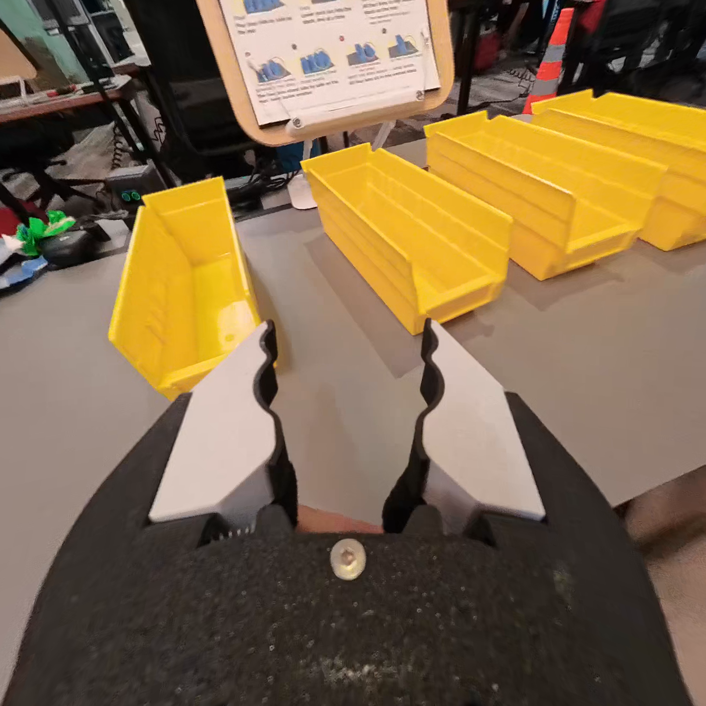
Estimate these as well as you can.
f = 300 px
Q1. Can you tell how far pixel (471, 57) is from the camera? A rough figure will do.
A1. ~89 in

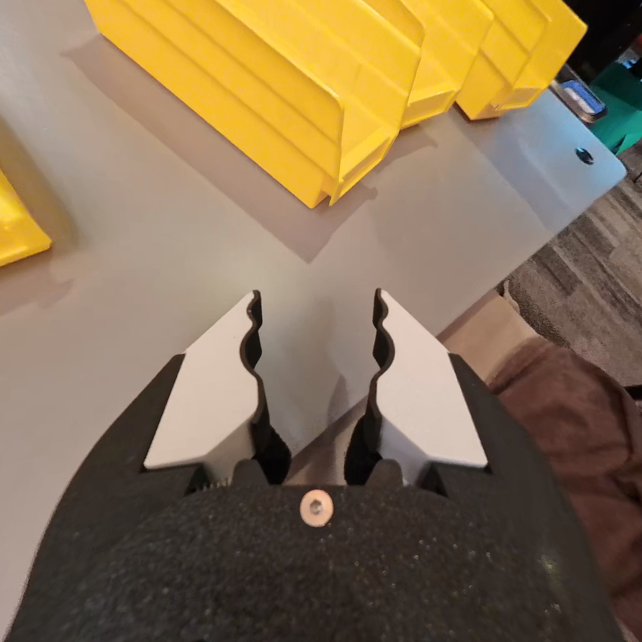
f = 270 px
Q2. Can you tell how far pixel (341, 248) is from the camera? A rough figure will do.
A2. ~10 in

